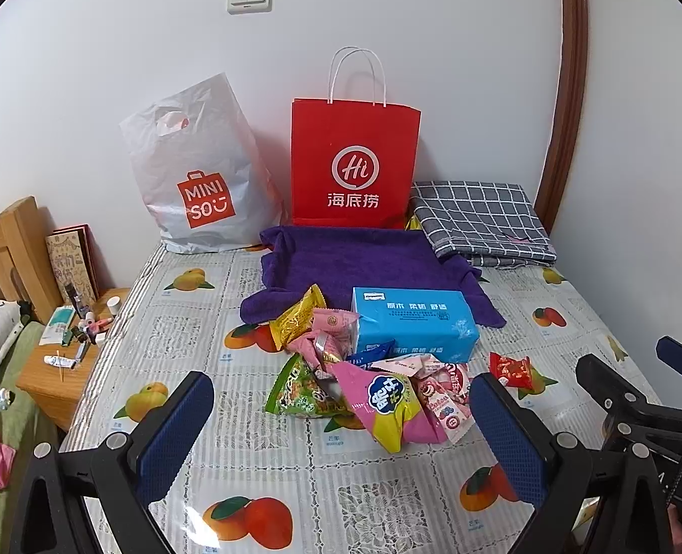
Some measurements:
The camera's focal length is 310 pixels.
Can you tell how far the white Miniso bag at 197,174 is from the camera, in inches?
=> 18.0 inches.
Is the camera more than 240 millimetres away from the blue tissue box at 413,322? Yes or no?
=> Yes.
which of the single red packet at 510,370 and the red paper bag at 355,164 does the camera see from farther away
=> The red paper bag.
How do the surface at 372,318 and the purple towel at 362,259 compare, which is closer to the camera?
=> The surface at 372,318.
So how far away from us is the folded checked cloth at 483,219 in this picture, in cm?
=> 63.4 centimetres.
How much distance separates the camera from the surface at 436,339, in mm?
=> 351 millimetres.
